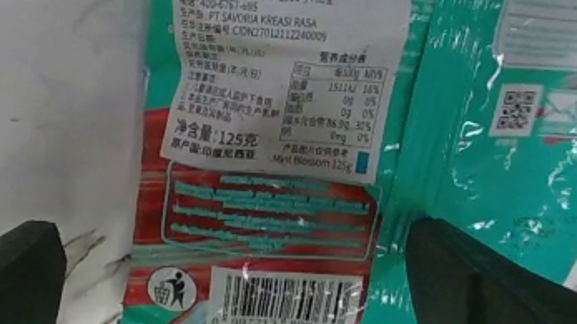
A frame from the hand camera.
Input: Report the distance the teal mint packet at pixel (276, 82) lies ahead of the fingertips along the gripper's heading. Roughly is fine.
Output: 0.02m
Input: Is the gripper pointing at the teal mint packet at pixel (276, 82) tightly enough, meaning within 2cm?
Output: no
